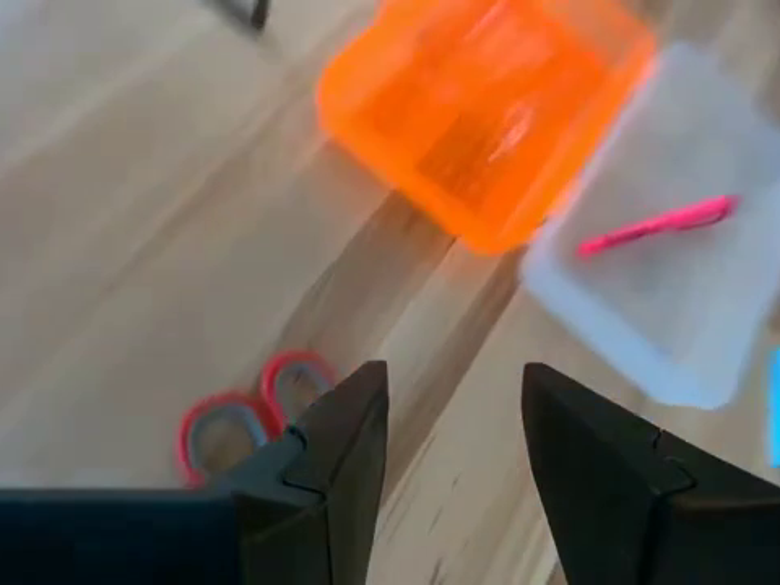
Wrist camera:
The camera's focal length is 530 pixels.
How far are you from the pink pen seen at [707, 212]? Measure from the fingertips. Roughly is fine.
0.30 metres
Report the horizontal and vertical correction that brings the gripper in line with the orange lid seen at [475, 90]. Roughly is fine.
0.03 metres to the right, 0.07 metres up
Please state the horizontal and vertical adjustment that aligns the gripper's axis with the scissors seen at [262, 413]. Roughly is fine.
0.08 metres to the left, 0.07 metres down
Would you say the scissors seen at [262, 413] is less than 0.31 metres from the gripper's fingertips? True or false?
true
